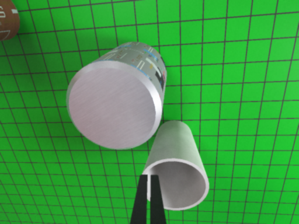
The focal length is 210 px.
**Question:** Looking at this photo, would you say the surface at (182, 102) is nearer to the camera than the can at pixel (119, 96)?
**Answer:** No

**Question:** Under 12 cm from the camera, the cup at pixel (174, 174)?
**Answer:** No

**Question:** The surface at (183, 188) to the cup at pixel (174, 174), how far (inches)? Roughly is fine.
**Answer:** 1 in

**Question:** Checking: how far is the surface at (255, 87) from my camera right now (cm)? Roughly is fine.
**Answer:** 25 cm

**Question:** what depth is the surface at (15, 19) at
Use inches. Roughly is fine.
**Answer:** 9 in

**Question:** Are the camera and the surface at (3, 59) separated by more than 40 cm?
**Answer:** No

